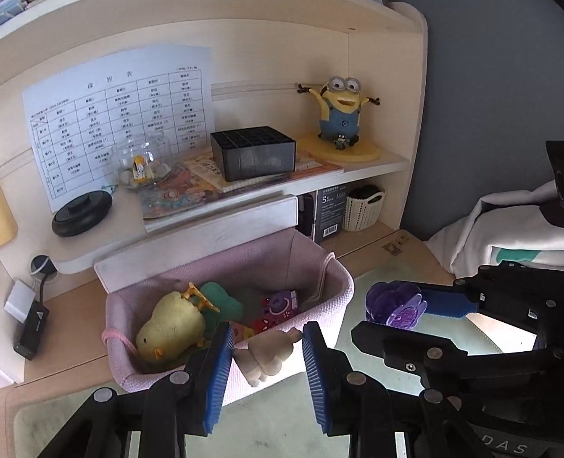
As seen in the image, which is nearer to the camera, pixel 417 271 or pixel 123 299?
pixel 123 299

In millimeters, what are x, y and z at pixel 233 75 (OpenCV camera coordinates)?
(-70, -239, 343)

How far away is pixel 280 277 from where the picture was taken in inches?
11.93

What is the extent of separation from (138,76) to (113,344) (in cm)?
32.1

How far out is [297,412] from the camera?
0.22 meters

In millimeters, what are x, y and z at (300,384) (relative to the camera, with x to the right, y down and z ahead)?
(23, 174, 252)

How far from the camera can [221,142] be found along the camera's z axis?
0.945 ft

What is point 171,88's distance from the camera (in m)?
0.30

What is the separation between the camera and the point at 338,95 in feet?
1.25

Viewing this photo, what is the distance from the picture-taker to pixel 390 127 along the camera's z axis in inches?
17.36

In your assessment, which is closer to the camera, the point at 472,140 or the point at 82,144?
the point at 82,144

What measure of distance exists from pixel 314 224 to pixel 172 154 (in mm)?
247

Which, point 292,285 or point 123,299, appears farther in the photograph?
point 292,285

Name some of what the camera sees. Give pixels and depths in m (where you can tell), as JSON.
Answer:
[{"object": "pink fabric basket", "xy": [336, 307], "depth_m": 0.221}, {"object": "yellow plush chick", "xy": [172, 327], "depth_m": 0.195}, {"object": "glass jar", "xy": [141, 162]}, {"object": "black grid box", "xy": [253, 152], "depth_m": 0.279}, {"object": "black round lid", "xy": [81, 211], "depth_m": 0.227}, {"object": "purple-and-red toy", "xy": [276, 309], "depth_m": 0.284}]

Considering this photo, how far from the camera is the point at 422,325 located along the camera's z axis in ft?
1.04

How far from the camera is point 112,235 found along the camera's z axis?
0.734 feet

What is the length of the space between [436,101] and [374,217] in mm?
273

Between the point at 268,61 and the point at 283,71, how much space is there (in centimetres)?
3.5
